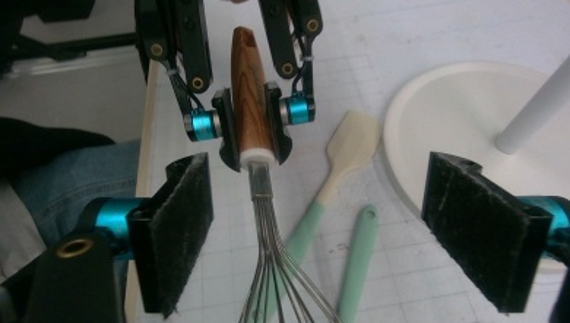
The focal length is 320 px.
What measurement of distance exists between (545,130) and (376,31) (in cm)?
20.3

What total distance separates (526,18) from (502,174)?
0.788 ft

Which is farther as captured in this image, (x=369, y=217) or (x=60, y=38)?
(x=60, y=38)

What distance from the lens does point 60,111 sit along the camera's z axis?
1228 mm

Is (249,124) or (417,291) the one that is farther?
(417,291)

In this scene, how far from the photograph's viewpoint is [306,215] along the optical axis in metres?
0.26

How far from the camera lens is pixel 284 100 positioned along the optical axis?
0.16 metres

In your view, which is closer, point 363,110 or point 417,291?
point 417,291

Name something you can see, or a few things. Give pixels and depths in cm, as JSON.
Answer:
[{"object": "whisk", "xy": [255, 123], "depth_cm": 16.7}, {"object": "mint spatula", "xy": [326, 183], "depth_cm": 27.3}, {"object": "mint handle", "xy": [355, 271], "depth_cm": 23.4}]

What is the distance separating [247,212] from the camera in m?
0.27

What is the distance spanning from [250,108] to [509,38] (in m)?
0.35

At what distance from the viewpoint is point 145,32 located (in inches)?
5.50

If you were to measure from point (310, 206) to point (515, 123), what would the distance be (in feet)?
0.57

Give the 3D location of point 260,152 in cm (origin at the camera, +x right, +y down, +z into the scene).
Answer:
(-1.2, -0.4, 16.0)

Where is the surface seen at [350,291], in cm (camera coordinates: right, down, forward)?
(4.6, 9.3, 22.7)

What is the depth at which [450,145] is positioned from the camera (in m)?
0.28

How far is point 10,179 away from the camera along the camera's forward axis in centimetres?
37.3

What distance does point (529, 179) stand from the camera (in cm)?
25.6
